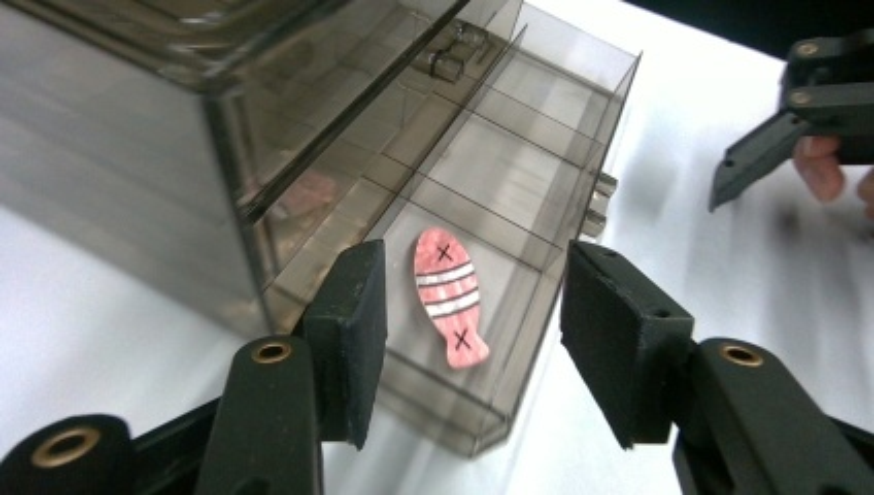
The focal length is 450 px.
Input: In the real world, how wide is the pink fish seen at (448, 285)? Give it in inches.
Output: about 0.8 inches
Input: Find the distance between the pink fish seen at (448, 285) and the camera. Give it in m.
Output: about 0.163 meters
